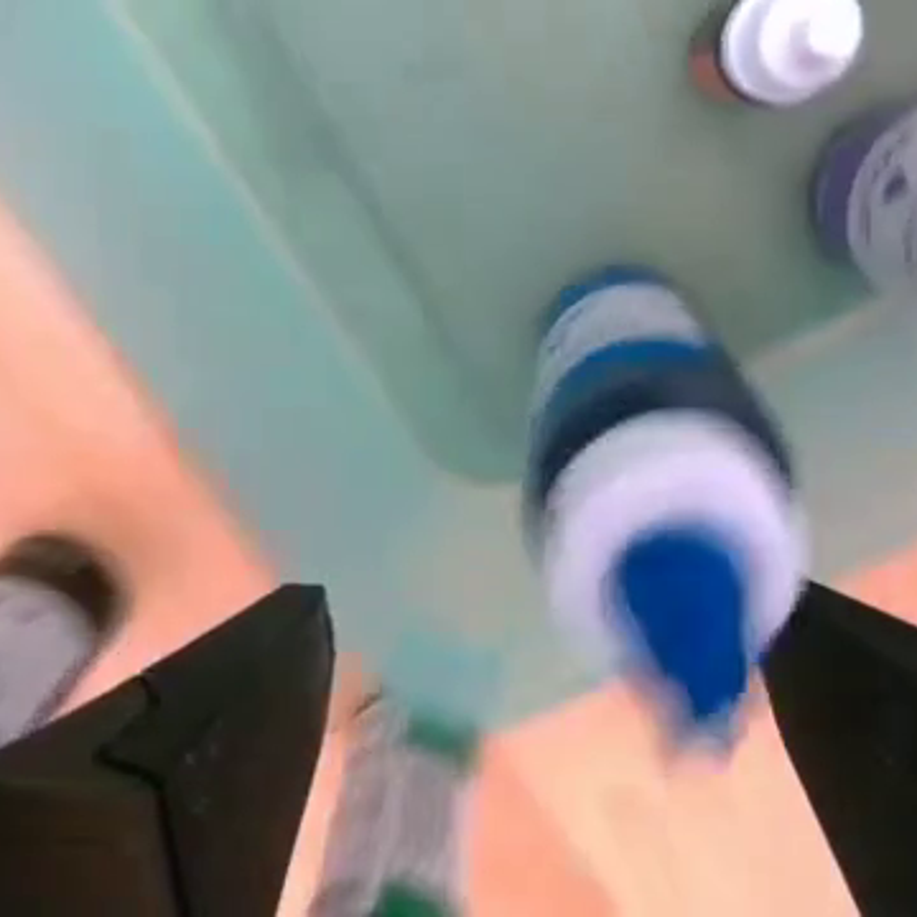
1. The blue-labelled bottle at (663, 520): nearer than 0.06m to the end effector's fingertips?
Yes.
